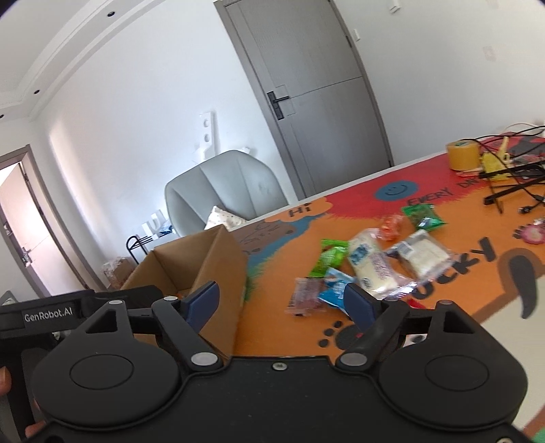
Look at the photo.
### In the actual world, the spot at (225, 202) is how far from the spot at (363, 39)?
1.49 metres

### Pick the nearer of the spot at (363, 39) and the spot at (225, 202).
the spot at (225, 202)

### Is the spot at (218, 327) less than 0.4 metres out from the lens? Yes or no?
yes

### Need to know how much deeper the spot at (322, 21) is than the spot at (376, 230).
1.14 metres

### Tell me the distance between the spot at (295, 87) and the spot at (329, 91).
0.27 metres

